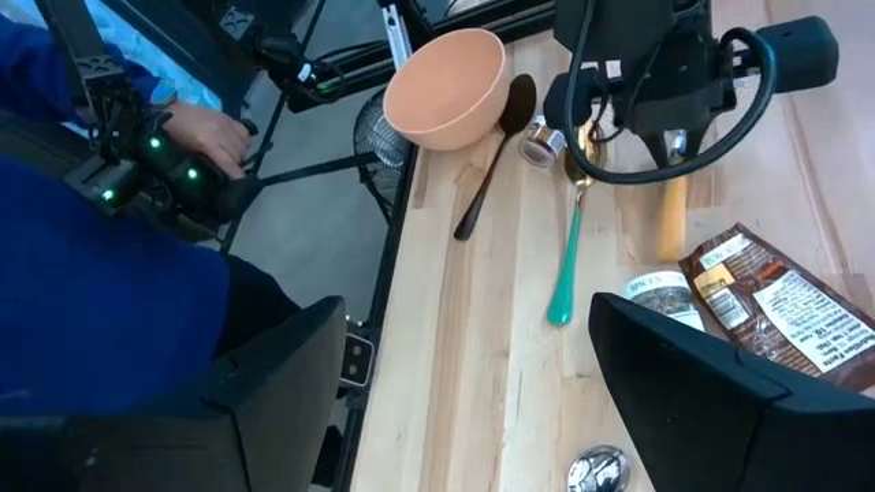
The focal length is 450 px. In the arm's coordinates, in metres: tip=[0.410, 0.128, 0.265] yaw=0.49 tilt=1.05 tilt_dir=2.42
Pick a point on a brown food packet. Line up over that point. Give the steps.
Brown food packet: pixel (779, 312)
Going straight down, the gripper lands at: (656, 455)
Gap right in the picture ≈ 0.098 m
Gap up in the picture ≈ 0.078 m
Picture right, in the arm's axes = (cos(yaw), sin(yaw)) = (cos(0.49), sin(0.49)) = (0.882, 0.471)
Picture up, in the arm's axes = (-sin(yaw), cos(yaw)) = (-0.471, 0.882)
Move = gap right * picture right + gap up * picture up = 0.098 * (0.882, 0.471) + 0.078 * (-0.471, 0.882) = (0.050, 0.115) m
New position = tip + move = (0.410, 0.128) + (0.050, 0.115) = (0.460, 0.243) m
Distance to move = sqrt(0.050^2 + 0.115^2) = 0.125 m
Lined up already (within 0.02 m)? 0.125 >= 0.02, so no
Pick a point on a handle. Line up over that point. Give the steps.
Handle: pixel (561, 312)
Going straight down, the gripper lands at: (656, 455)
Gap right in the picture ≈ -0.046 m
Gap up in the picture ≈ 0.114 m
Picture right, in the arm's axes = (cos(yaw), sin(yaw)) = (cos(0.49), sin(0.49)) = (0.882, 0.471)
Picture up, in the arm's axes = (-sin(yaw), cos(yaw)) = (-0.471, 0.882)
Move = gap right * picture right + gap up * picture up = -0.046 * (0.882, 0.471) + 0.114 * (-0.471, 0.882) = (-0.094, 0.079) m
New position = tip + move = (0.410, 0.128) + (-0.094, 0.079) = (0.316, 0.207) m
Distance to move = sqrt((-0.094)^2 + 0.079^2) = 0.123 m
Lined up already (within 0.02 m)? 0.123 >= 0.02, so no
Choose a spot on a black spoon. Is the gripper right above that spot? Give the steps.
Black spoon: pixel (517, 114)
Going straight down, the gripper lands at: (656, 455)
Gap right in the picture ≈ -0.054 m
Gap up in the picture ≈ 0.349 m
Picture right, in the arm's axes = (cos(yaw), sin(yaw)) = (cos(0.49), sin(0.49)) = (0.882, 0.471)
Picture up, in the arm's axes = (-sin(yaw), cos(yaw)) = (-0.471, 0.882)
Move = gap right * picture right + gap up * picture up = -0.054 * (0.882, 0.471) + 0.349 * (-0.471, 0.882) = (-0.212, 0.282) m
New position = tip + move = (0.410, 0.128) + (-0.212, 0.282) = (0.198, 0.410) m
Distance to move = sqrt((-0.212)^2 + 0.282^2) = 0.353 m
Lined up (within 0.02 m)? 0.353 >= 0.02, so no
